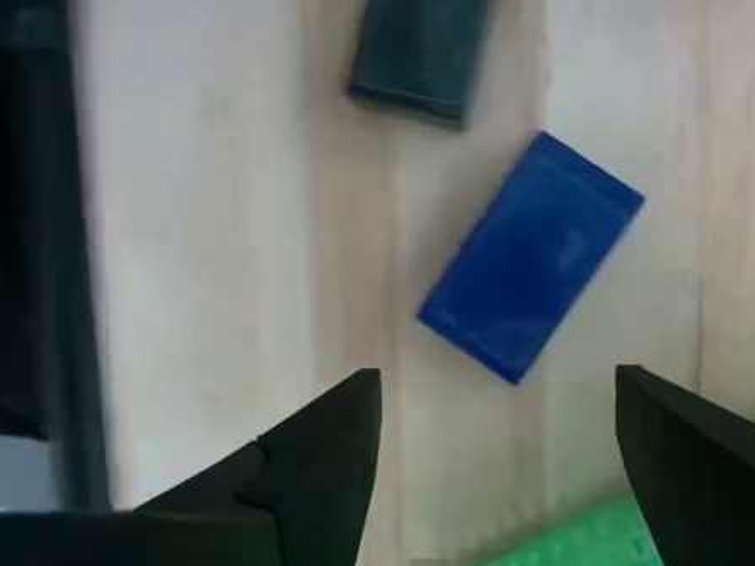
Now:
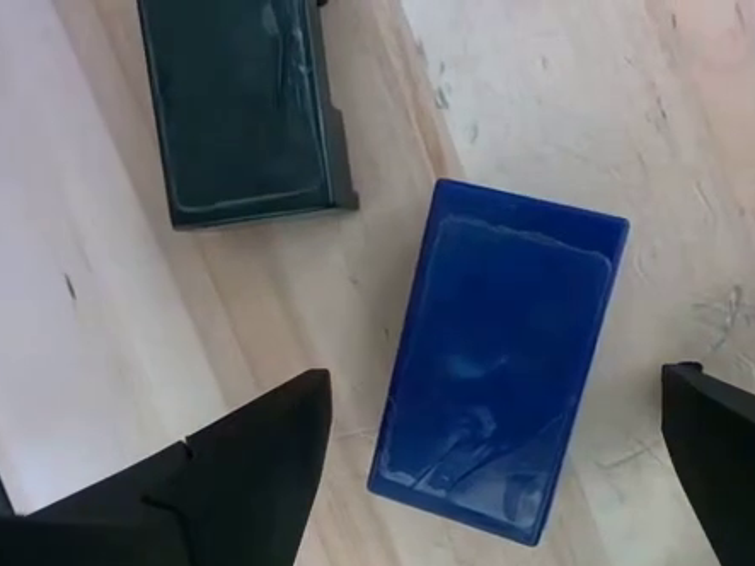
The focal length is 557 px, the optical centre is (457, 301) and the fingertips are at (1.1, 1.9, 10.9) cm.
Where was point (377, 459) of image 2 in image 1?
[428, 302]
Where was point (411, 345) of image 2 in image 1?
[479, 237]
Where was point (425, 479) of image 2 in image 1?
[460, 324]
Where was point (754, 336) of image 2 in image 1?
[686, 304]
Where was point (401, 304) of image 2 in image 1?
[476, 206]
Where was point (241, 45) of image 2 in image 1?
out of view
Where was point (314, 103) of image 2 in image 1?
[475, 47]
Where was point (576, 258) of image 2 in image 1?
[607, 209]
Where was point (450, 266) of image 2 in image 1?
[532, 187]
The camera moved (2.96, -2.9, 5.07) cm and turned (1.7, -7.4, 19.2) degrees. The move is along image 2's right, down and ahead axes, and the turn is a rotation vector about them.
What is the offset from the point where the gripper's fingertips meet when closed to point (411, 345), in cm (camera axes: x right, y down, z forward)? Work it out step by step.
Match in image 1: (479, 237)
Lens distortion: small
Corrected for the turn = (479, 237) rotated by (-1.7, 7.4, -19.2) degrees = (530, 237)
Parallax in x = 530 - 411 = 119 px
Pixels from centre = 530 - 457 = 73 px
Depth = (focal length × move right - pixels from centre × move ahead) / parallax = (557 × 2.96 - 73 × 5.07) / 119 = (1648.72 - 370.11) / 119 = 1278.61 / 119 = 10.7 cm
Right of the camera = (x - centre x) × depth / focal length = (411 - 457) × 10.7 / 557 = -0.9 cm
Down from the camera = (y - centre y) × depth / focal length = (345 - 301) × 10.7 / 557 = 0.8 cm
From the fingertips = (right, down, depth) - fingertips = (-0.9, 0.8, 10.7) - (1.1, 1.9, 10.9) = (-2.0, -1.1, -0.2) cm
Is that point where the fingertips would close? yes
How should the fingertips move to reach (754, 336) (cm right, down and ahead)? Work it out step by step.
Match in image 1: (686, 304)
Lens distortion: small
Corrected for the turn = (686, 304) rotated by (-1.7, 7.4, -19.2) degrees = (764, 228)
Parallax in y = 228 - 336 = -108 px
Pixels from centre = 228 - 301 = -73 px
Depth = (focal length × move down - pixels from centre × move ahead) / parallax = (557 × (-2.9) - (-73) × 5.07) / (-108) = (-1615.3 - (-370.11)) / (-108) = -1245.19 / (-108) = 11.5 cm
Right of the camera = (x - centre x) × depth / focal length = (754 - 457) × 11.5 / 557 = 6.1 cm
Down from the camera = (y - centre y) × depth / focal length = (336 - 301) × 11.5 / 557 = 0.7 cm
From the fingertips = (right, down, depth) - fingertips = (6.1, 0.7, 11.5) - (1.1, 1.9, 10.9) = (5.0, -1.2, 0.6) cm
Is that point where the fingertips would close? no
